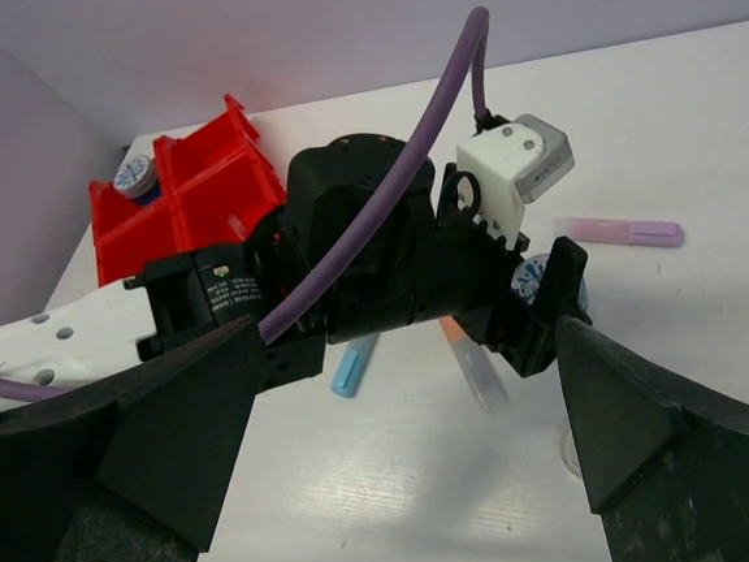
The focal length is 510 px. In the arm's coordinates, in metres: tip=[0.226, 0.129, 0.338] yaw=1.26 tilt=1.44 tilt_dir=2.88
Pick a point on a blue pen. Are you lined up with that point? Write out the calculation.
Blue pen: pixel (347, 379)
Going straight down, the gripper lands at: (561, 493)
Gap right in the image ≈ -0.192 m
Gap up in the image ≈ 0.111 m
Image right, in the arm's axes = (cos(yaw), sin(yaw)) = (cos(1.26), sin(1.26)) = (0.306, 0.952)
Image up, in the arm's axes = (-sin(yaw), cos(yaw)) = (-0.952, 0.306)
Move = gap right · image right + gap up · image up = -0.192 · (0.306, 0.952) + 0.111 · (-0.952, 0.306) = (-0.164, -0.149) m
Target = tip + move = (0.226, 0.129) + (-0.164, -0.149) = (0.062, -0.020) m
Distance to move = √((-0.164)² + (-0.149)²) = 0.222 m
Lined up (within 0.02 m)? 0.222 ≥ 0.02, so no
